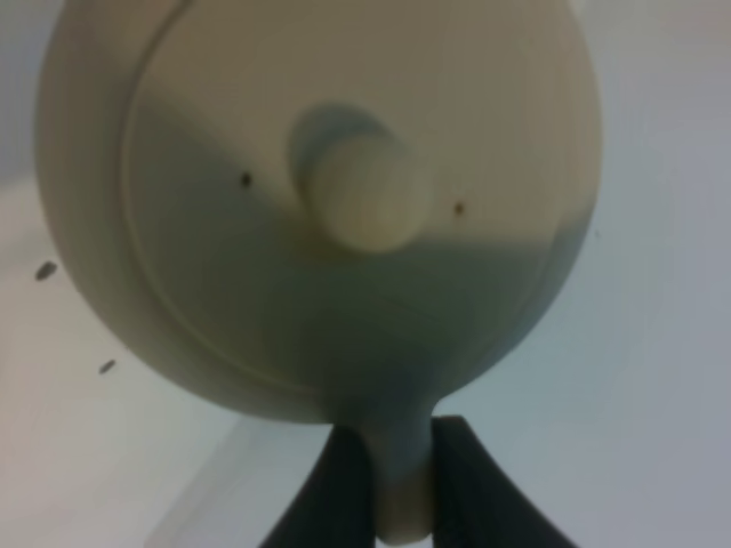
> Depth estimate for the spot at column 664, row 163, please.
Roughly 14.4 inches.
> Please tell me the depth of the spot at column 681, row 159 as seen from the camera.
The spot at column 681, row 159 sits about 14.2 inches away.
> Depth reading at the spot at column 672, row 488?
About 16.5 inches from the camera.
> Distance of the spot at column 653, row 183 from the lens?
Roughly 14.6 inches from the viewpoint.
> Where along the depth axis is the spot at column 586, row 321, counting from the camera?
Roughly 16.0 inches from the viewpoint.
> is the spot at column 656, row 85 further away than 9 inches from cam
Return a boolean.
True
